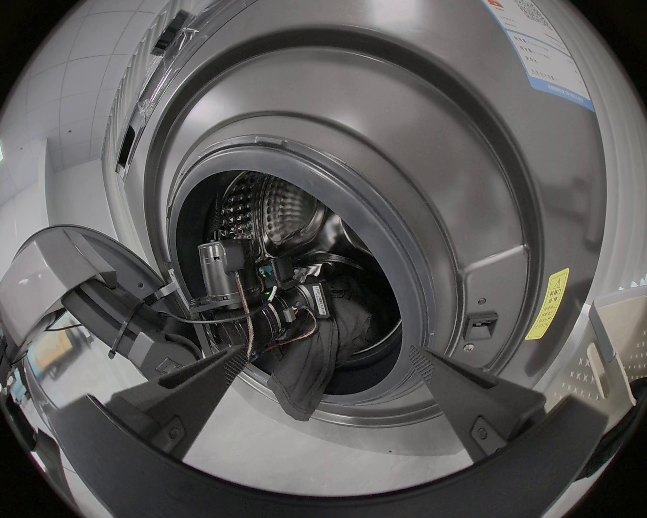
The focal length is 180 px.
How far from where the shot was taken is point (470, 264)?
0.08 meters

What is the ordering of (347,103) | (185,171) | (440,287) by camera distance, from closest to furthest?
(347,103)
(440,287)
(185,171)

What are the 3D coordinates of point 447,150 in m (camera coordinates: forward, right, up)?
(0.064, 0.059, 0.052)

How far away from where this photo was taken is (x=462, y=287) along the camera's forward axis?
0.09 metres

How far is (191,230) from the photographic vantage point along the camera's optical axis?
7.73 inches

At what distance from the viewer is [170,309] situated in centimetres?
22.8

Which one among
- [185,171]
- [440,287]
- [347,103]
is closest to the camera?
[347,103]

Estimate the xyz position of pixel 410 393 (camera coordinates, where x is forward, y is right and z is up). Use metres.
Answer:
(0.142, 0.090, -0.141)

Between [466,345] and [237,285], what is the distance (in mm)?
204

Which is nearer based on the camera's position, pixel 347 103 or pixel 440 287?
pixel 347 103

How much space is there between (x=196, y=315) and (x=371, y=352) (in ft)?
0.76

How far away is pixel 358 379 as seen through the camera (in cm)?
20.1

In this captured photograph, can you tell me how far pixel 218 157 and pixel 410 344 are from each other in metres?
0.20

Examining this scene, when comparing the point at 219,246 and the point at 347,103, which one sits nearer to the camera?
the point at 347,103

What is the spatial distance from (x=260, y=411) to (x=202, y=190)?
2.067 ft

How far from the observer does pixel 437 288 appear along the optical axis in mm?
94

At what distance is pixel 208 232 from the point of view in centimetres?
23.1

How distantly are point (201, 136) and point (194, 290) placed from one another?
0.722 feet

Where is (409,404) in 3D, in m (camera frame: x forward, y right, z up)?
(0.150, 0.098, -0.166)

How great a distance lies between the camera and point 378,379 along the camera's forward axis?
0.16m

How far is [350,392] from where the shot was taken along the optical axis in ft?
0.60

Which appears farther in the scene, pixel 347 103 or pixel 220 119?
pixel 220 119
